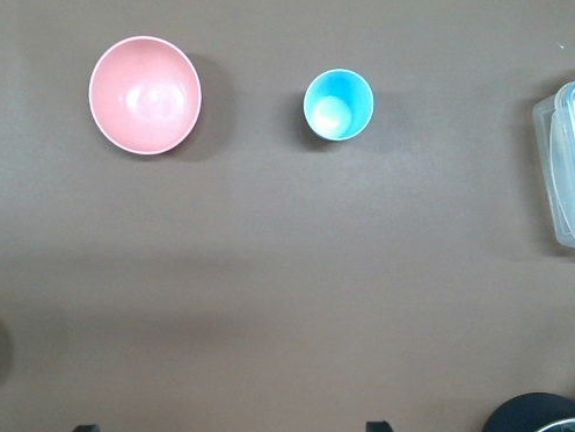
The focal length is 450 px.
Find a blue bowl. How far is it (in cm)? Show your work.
Position in the image: (337, 100)
Opposite edges: (339, 69), (339, 139)
Size in the image = 139 − 69 = 70 px
True size ≈ 8.5 cm
Distance from the camera = focal length × true size ÷ size in the image = 450 × 8.5 ÷ 70 = 54.6 cm
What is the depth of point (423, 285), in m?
0.599
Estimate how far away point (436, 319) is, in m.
0.605
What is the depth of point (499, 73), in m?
0.556
